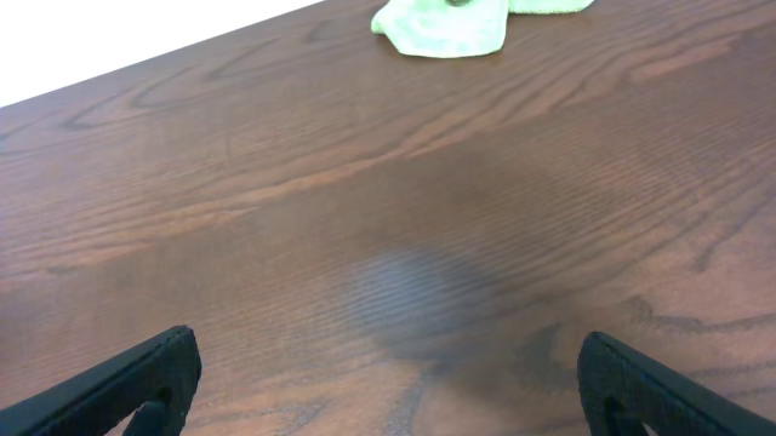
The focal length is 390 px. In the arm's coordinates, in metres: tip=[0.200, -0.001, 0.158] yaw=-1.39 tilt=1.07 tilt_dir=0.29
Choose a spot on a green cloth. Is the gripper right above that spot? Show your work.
Green cloth: pixel (432, 29)
Going straight down, the gripper lands: below the picture
Gap right in the picture ≈ 0.023 m
Gap up in the picture ≈ 0.404 m
Picture right, in the arm's axes = (cos(yaw), sin(yaw)) = (cos(-1.39), sin(-1.39)) = (0.180, -0.984)
Picture up, in the arm's axes = (-sin(yaw), cos(yaw)) = (0.984, 0.180)
Move = gap right · picture right + gap up · picture up = 0.023 · (0.180, -0.984) + 0.404 · (0.984, 0.180) = (0.402, 0.050) m
Goal = tip + move = (0.200, -0.001) + (0.402, 0.050) = (0.602, 0.049) m
Length of the move = √(0.402² + 0.050²) = 0.405 m
Lined up (within 0.02 m)? 0.405 ≥ 0.02, so no
